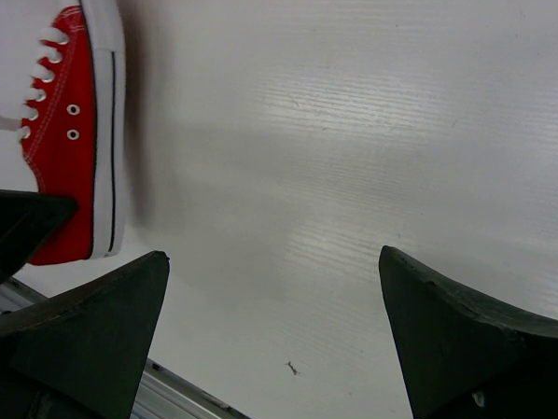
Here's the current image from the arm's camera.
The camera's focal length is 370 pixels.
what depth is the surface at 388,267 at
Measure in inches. 5.4 in
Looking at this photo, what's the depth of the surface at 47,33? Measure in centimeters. 27.6 cm
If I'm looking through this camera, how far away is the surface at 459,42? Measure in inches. 8.5 in
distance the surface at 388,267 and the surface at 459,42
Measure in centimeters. 16.0 cm
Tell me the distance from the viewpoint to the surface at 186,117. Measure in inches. 12.9 in
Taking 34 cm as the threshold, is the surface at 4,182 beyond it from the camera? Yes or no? yes
